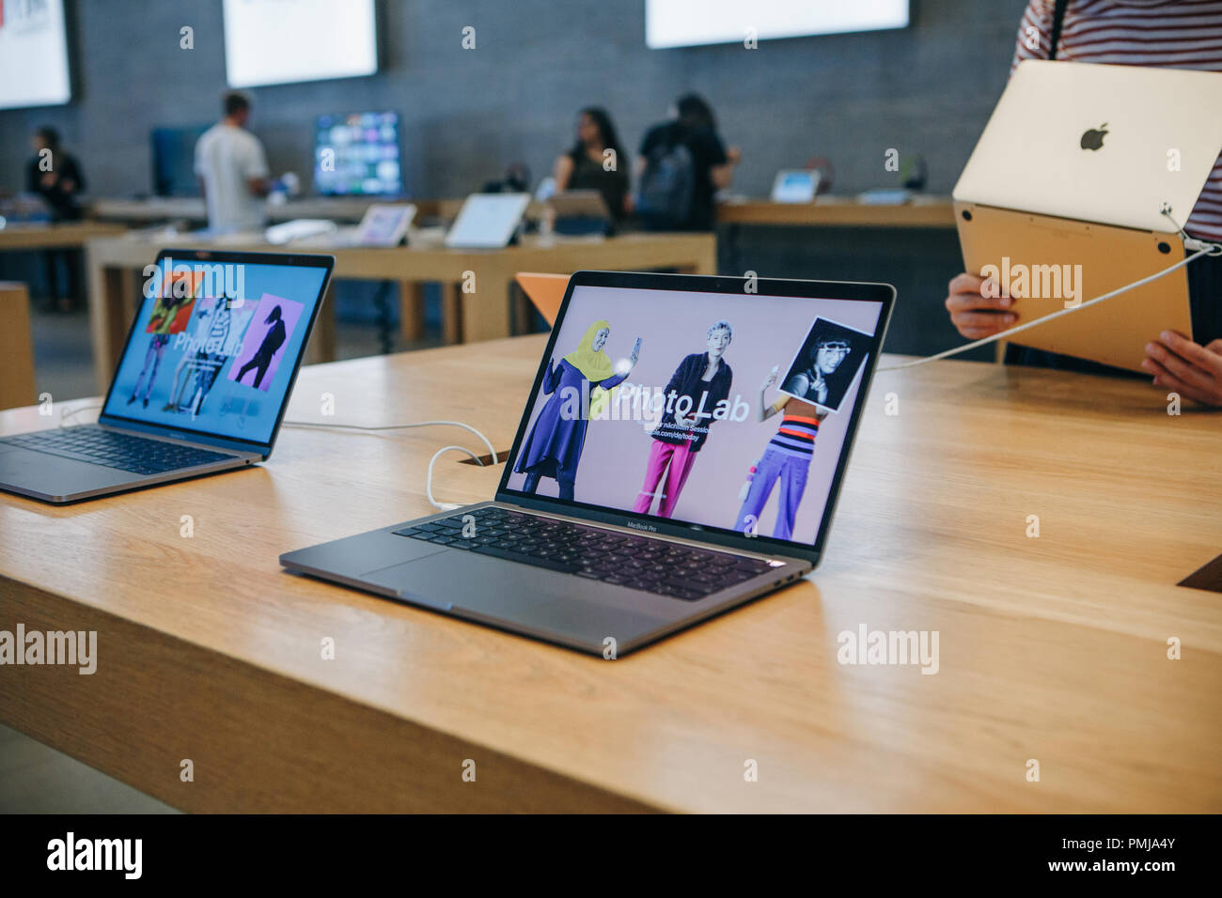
The silver macbook pro laptop at (647,462) sits 50 in from the camera.
The laptop keyboard at (593,552) sits 47 in from the camera.
The surface at (43,596) sits 46 in from the camera.
The surface at (1192,653) sits 41 in from the camera.
The surface at (726,697) sits 40 in from the camera.
